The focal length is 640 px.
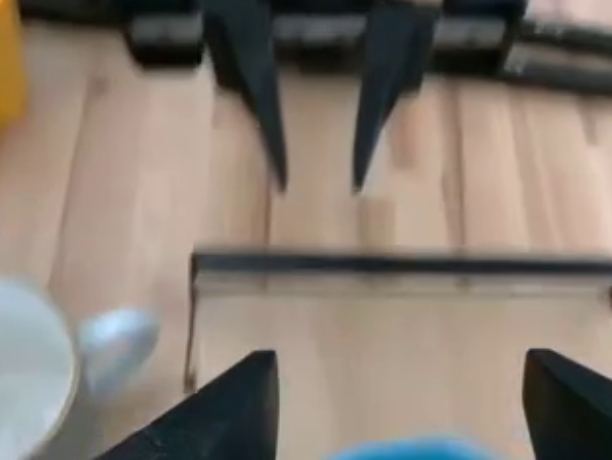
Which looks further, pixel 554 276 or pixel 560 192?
pixel 560 192

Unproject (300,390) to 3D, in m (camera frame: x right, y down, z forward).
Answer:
(-0.002, 0.064, 0.250)

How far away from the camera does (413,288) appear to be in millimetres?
281

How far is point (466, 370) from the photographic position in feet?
0.875

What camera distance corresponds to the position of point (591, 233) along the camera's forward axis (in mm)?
501

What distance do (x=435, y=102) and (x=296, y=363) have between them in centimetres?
34.4

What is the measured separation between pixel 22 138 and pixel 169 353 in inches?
7.29

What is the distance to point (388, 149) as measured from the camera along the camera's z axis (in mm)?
504

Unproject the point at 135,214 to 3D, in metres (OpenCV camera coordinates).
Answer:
(-0.114, -0.010, 0.440)

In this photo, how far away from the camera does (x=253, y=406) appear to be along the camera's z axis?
0.084 meters

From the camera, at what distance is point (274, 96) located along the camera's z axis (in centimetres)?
26.8

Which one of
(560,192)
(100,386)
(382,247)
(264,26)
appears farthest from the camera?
(560,192)

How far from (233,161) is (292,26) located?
0.190 meters

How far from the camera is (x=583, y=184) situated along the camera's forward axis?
524 mm

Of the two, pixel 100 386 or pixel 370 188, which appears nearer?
pixel 100 386

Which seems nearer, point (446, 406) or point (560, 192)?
point (446, 406)

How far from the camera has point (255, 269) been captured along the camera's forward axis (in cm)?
23.9

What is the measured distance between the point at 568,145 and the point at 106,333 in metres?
0.420

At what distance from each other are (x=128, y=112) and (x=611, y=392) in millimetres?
444

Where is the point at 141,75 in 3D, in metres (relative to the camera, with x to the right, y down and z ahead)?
(-0.123, -0.116, 0.497)

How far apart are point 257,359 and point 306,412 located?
153 mm

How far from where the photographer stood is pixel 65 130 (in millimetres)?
462

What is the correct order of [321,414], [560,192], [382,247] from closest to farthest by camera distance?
1. [321,414]
2. [382,247]
3. [560,192]
